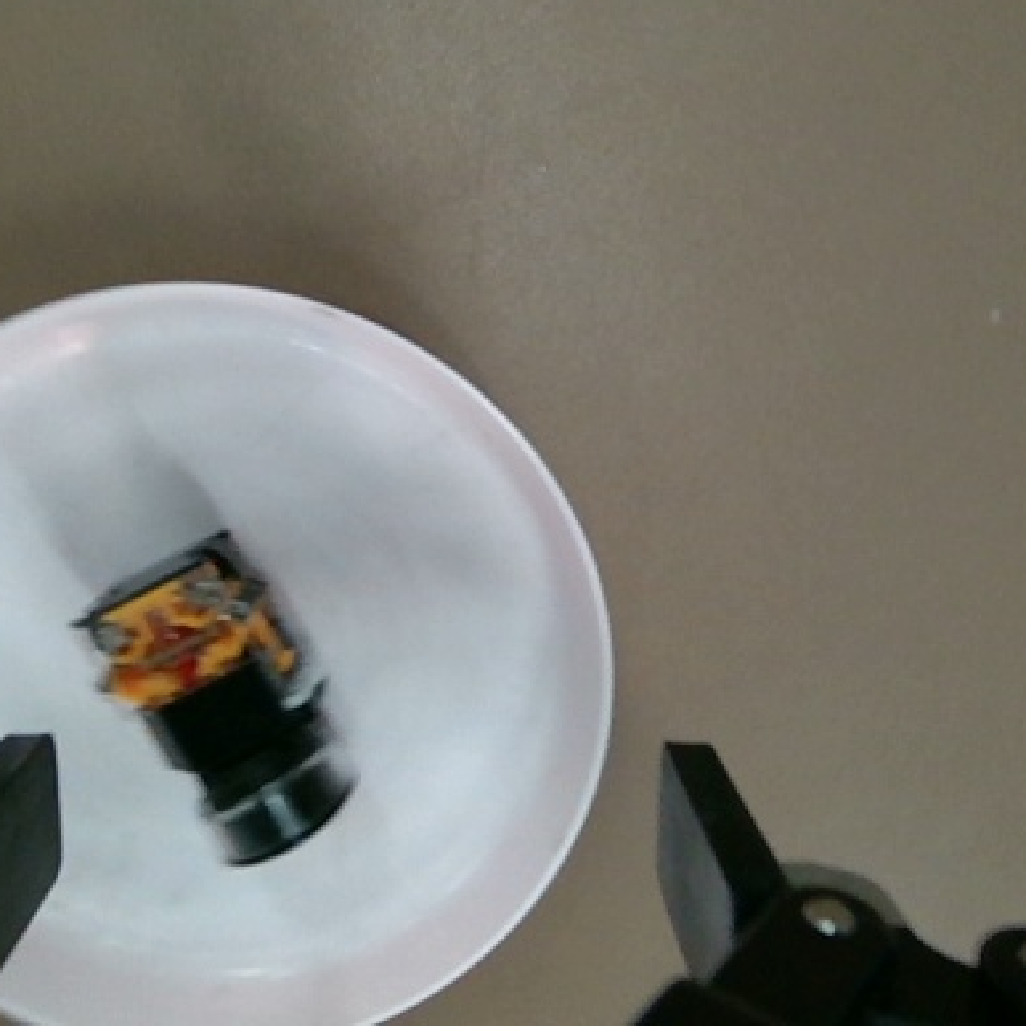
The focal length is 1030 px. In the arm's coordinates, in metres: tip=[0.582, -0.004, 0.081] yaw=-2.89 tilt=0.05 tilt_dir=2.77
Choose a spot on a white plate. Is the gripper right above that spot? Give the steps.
White plate: at (107, 428)
Going straight down, the gripper lands at: (372, 601)
Gap right in the picture ≈ -0.058 m
Gap up in the picture ≈ 0.043 m
Picture right, in the arm's axes = (cos(yaw), sin(yaw)) = (cos(-2.89), sin(-2.89)) = (-0.969, -0.249)
Picture up, in the arm's axes = (-sin(yaw), cos(yaw)) = (0.249, -0.969)
Move = gap right × picture right + gap up × picture up = -0.058 × (-0.969, -0.249) + 0.043 × (0.249, -0.969) = (0.067, -0.027) m
New position = tip + move = (0.582, -0.004) + (0.067, -0.027) = (0.649, -0.031) m
Distance to move = √(0.067² + (-0.027)²) = 0.072 m
Lined up (within 0.02 m)? 0.072 ≥ 0.02, so no
